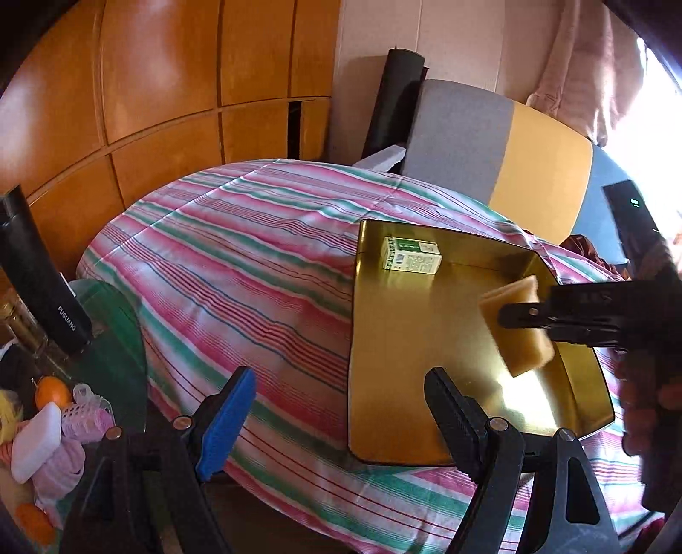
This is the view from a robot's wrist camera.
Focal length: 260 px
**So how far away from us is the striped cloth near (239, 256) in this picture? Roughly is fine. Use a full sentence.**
From the lens, the striped cloth near (239, 256) is about 33 cm away.

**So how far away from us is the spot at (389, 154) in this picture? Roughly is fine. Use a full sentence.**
From the lens, the spot at (389, 154) is about 81 cm away.

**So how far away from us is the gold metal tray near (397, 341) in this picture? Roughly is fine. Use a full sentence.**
From the lens, the gold metal tray near (397, 341) is about 25 cm away.

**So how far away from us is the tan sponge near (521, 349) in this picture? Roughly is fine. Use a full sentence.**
From the lens, the tan sponge near (521, 349) is about 17 cm away.

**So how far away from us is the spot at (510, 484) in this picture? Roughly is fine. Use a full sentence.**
From the lens, the spot at (510, 484) is about 4 cm away.

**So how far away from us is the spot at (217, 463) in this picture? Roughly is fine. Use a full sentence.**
From the lens, the spot at (217, 463) is about 7 cm away.

